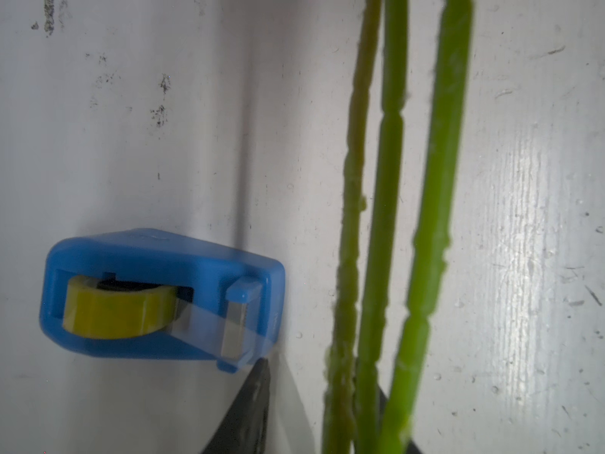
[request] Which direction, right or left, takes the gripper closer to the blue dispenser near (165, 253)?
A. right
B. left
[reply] B
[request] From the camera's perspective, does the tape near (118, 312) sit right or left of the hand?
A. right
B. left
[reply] B
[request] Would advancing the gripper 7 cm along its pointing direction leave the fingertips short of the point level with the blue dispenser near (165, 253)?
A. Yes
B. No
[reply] B
